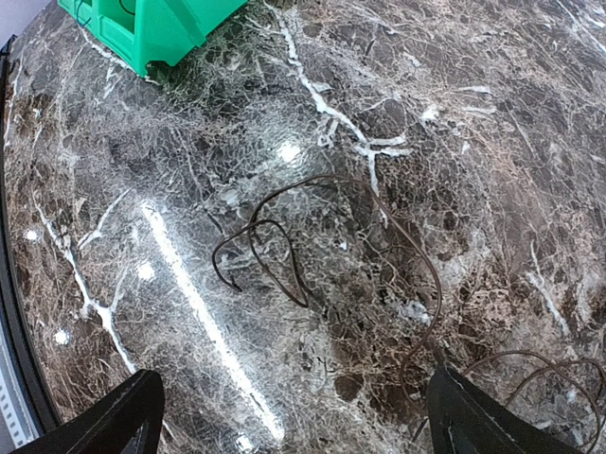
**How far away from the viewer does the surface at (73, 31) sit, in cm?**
Around 33.4 centimetres

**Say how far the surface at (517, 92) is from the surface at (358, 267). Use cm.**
Around 16.3 centimetres

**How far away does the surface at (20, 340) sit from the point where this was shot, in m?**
Around 0.232 metres

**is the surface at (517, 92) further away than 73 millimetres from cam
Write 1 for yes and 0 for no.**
1

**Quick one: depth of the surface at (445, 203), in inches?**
Around 6.7 inches

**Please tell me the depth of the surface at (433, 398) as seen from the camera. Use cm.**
Around 9.0 centimetres

